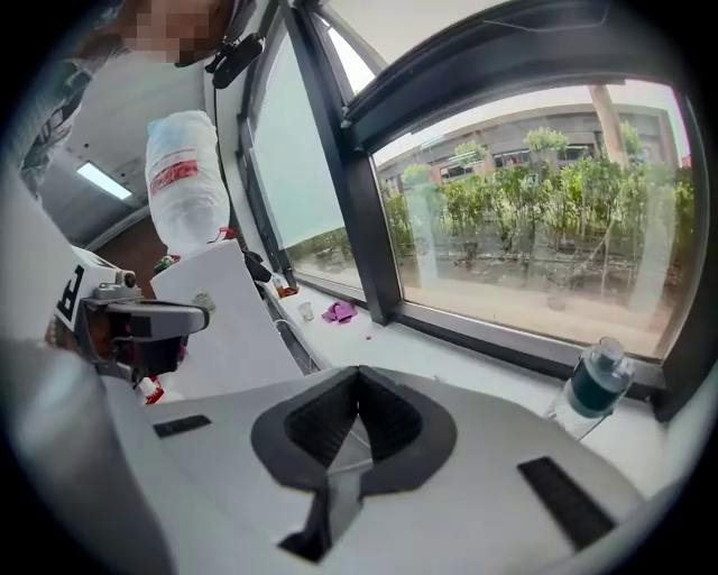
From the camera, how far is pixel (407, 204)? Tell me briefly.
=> Depth: 48.9 cm.
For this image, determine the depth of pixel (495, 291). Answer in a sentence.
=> Its depth is about 38.7 cm.
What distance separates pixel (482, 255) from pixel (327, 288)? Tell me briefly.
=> 88.9 cm or so.
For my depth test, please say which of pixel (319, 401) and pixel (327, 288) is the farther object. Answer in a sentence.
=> Pixel (327, 288) sits farther back.
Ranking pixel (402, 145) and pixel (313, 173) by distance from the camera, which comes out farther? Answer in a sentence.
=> It would be pixel (313, 173).
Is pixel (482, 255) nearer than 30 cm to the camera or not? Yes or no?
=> no
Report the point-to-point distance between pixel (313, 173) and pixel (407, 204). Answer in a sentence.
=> My estimate is 58.4 cm.
